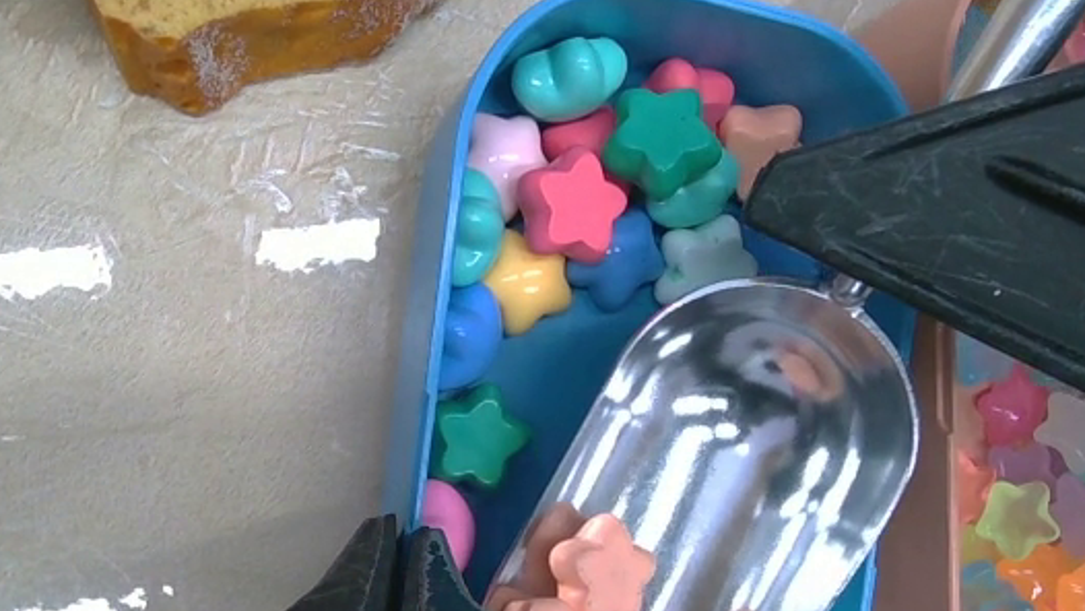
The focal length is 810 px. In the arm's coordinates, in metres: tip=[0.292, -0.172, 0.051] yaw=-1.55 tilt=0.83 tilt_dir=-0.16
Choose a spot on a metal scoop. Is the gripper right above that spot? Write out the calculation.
Metal scoop: at (749, 432)
Spot straight below the gripper: (377, 508)
Offset right in the image ≈ 0.068 m
Offset up in the image ≈ 0.020 m
Image right, in the arm's axes = (cos(yaw), sin(yaw)) = (cos(-1.55), sin(-1.55)) = (0.021, -1.000)
Image up, in the arm's axes = (-sin(yaw), cos(yaw)) = (1.000, 0.021)
Move = offset right × image right + offset up × image up = 0.068 × (0.021, -1.000) + 0.020 × (1.000, 0.021) = (0.021, -0.068) m
New position = tip + move = (0.292, -0.172) + (0.021, -0.068) = (0.313, -0.240) m
Distance to move = √(0.021² + (-0.068)²) = 0.071 m
Lined up (within 0.02 m)? 0.071 ≥ 0.02, so no
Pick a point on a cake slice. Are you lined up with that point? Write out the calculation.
Cake slice: at (213, 1)
Spot straight below the gripper: (377, 508)
Offset right in the image ≈ -0.035 m
Offset up in the image ≈ 0.100 m
Image right, in the arm's axes = (cos(yaw), sin(yaw)) = (cos(-1.55), sin(-1.55)) = (0.021, -1.000)
Image up, in the arm's axes = (-sin(yaw), cos(yaw)) = (1.000, 0.021)
Move = offset right × image right + offset up × image up = -0.035 × (0.021, -1.000) + 0.100 × (1.000, 0.021) = (0.099, 0.037) m
New position = tip + move = (0.292, -0.172) + (0.099, 0.037) = (0.391, -0.135) m
Distance to move = √(0.099² + 0.037²) = 0.106 m
Lined up (within 0.02 m)? 0.106 ≥ 0.02, so no
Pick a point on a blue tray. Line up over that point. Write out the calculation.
Blue tray: at (780, 56)
Spot straight below the gripper: (377, 508)
Offset right in the image ≈ 0.078 m
Offset up in the image ≈ 0.096 m
Image right, in the arm's axes = (cos(yaw), sin(yaw)) = (cos(-1.55), sin(-1.55)) = (0.021, -1.000)
Image up, in the arm's axes = (-sin(yaw), cos(yaw)) = (1.000, 0.021)
Move = offset right × image right + offset up × image up = 0.078 × (0.021, -1.000) + 0.096 × (1.000, 0.021) = (0.098, -0.076) m
New position = tip + move = (0.292, -0.172) + (0.098, -0.076) = (0.390, -0.248) m
Distance to move = √(0.098² + (-0.076)²) = 0.124 m
Lined up to begin with (within 0.02 m)? 0.124 ≥ 0.02, so no
